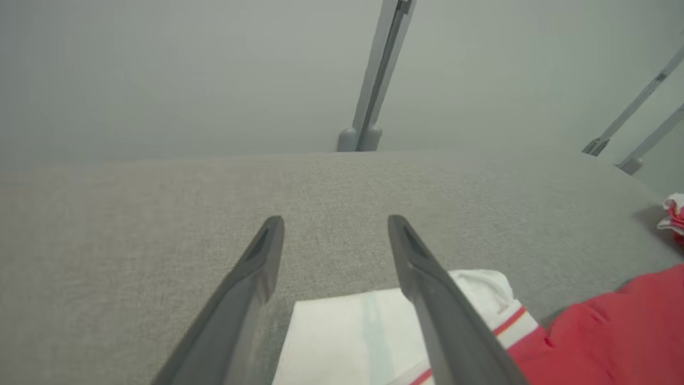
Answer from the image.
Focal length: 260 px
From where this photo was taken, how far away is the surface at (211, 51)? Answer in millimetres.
It's 415 millimetres away.
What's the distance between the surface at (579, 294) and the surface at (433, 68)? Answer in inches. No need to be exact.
Roughly 21 inches.
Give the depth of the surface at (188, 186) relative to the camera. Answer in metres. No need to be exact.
About 0.22 metres.
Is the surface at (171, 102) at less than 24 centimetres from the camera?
No.
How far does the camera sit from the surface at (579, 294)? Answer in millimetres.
Approximately 206 millimetres.
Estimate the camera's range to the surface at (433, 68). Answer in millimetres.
The depth is 573 millimetres.
